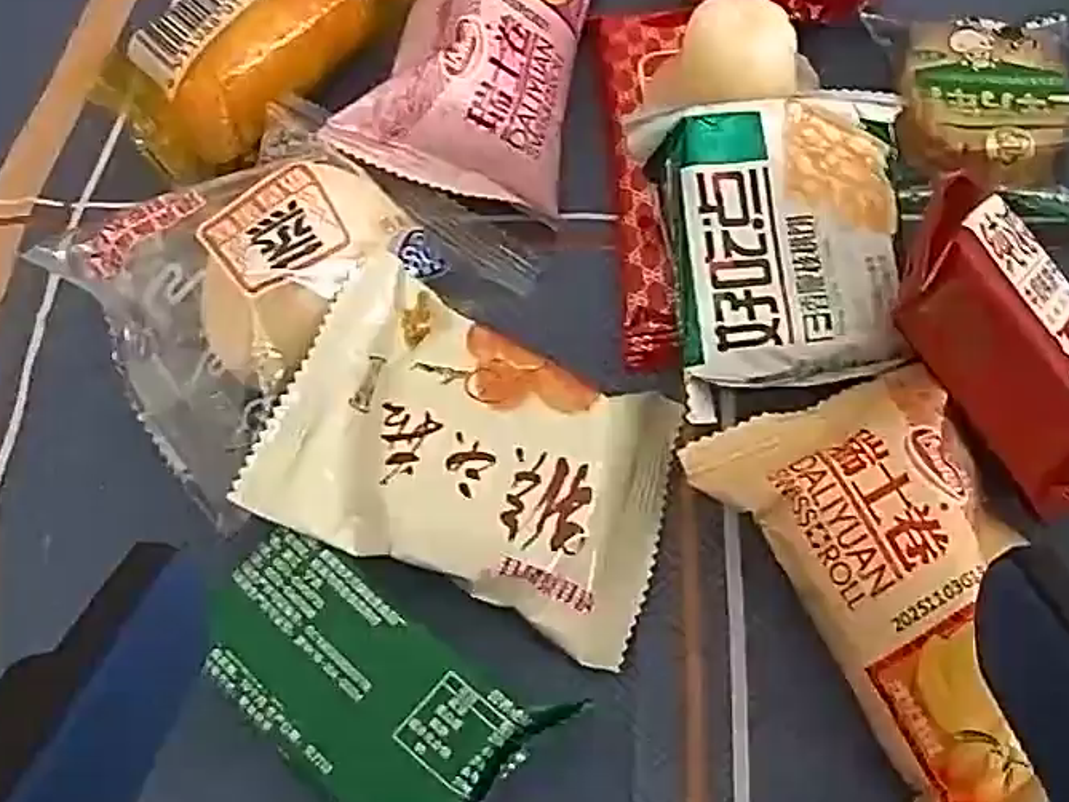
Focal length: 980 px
Q: Drawing a vertical divider line midway between the wrapper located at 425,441 and the orange Swiss-roll packet located at 860,484, which side of it is the orange Swiss-roll packet located at 860,484 on, right or left?
A: right
Q: To line the wrapper up horizontally with the orange Swiss-roll packet located at 860,484 in the image, which way should it slide, left or right?
A: right
